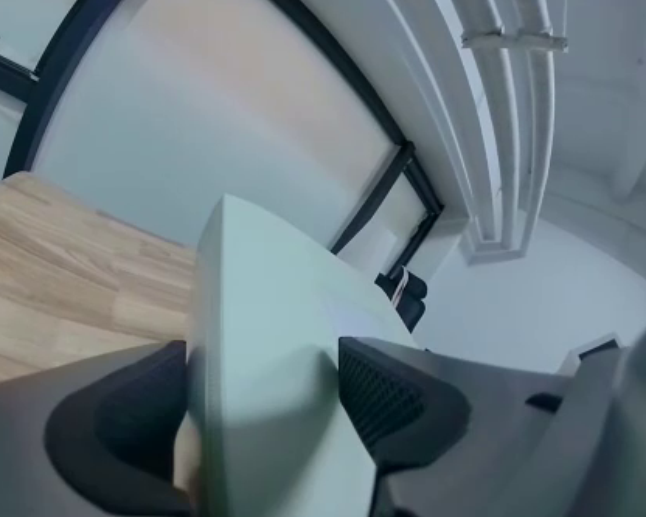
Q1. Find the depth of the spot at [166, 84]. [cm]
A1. 56.7

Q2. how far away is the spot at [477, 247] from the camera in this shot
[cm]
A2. 259.9

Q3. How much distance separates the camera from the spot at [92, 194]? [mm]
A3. 582

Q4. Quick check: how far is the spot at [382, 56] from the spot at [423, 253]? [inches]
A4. 62.5

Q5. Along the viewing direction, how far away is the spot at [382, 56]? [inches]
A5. 31.5

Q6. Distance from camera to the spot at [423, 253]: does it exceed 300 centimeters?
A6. Nope

